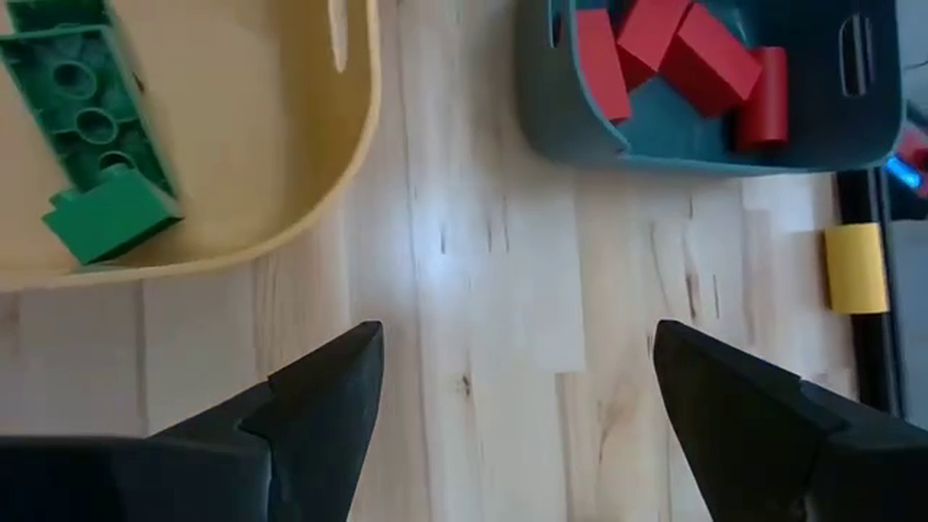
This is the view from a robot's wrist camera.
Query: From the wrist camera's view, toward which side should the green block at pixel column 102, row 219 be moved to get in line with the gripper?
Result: right
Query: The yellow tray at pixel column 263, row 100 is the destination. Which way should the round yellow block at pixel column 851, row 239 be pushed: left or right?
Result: left
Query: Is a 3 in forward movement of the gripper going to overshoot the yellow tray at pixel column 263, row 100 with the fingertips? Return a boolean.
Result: false
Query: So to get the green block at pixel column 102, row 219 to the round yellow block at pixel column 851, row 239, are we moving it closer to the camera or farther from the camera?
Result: farther
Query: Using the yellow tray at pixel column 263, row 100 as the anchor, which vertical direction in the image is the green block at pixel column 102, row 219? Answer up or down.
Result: down
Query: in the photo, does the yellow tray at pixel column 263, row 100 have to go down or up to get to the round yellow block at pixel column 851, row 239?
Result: down
